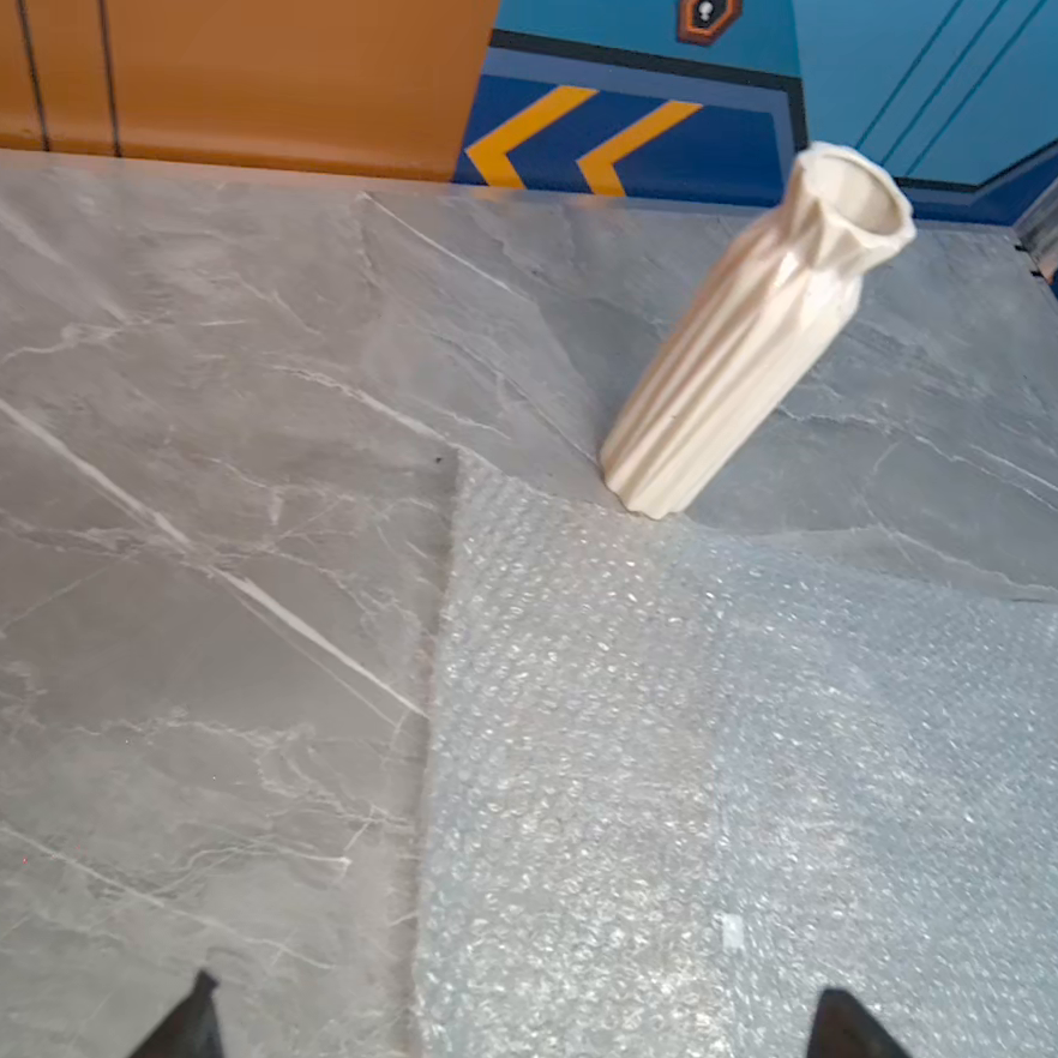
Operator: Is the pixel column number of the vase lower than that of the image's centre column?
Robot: No
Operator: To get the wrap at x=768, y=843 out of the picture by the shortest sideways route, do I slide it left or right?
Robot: Right
